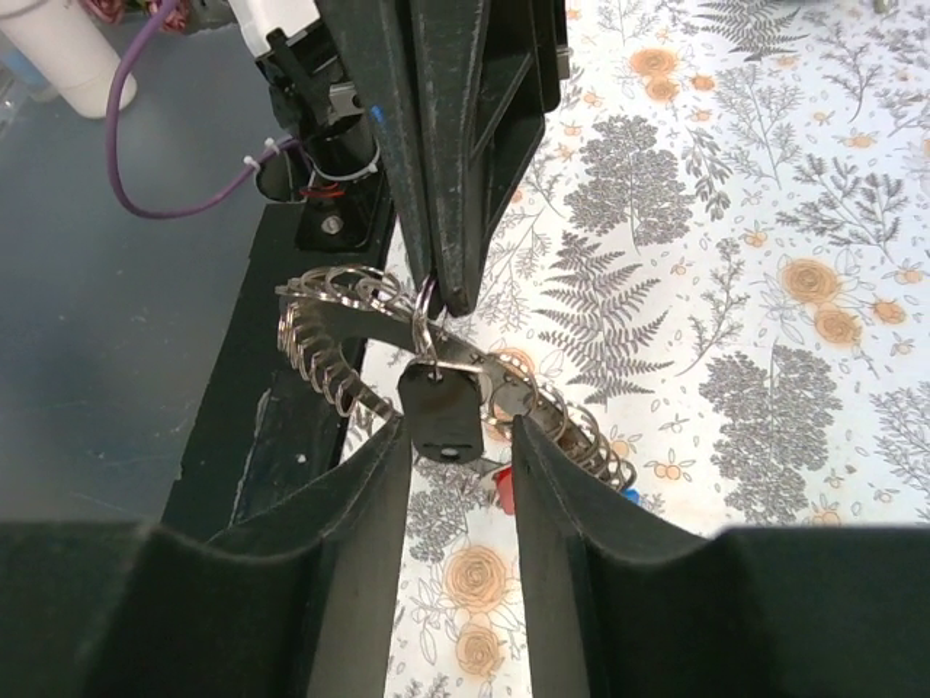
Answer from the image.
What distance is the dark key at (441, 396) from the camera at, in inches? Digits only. 6.1
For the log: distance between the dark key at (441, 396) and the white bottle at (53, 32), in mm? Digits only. 670
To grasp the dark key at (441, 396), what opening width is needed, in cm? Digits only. 2.1
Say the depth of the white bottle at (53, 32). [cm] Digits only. 56.7
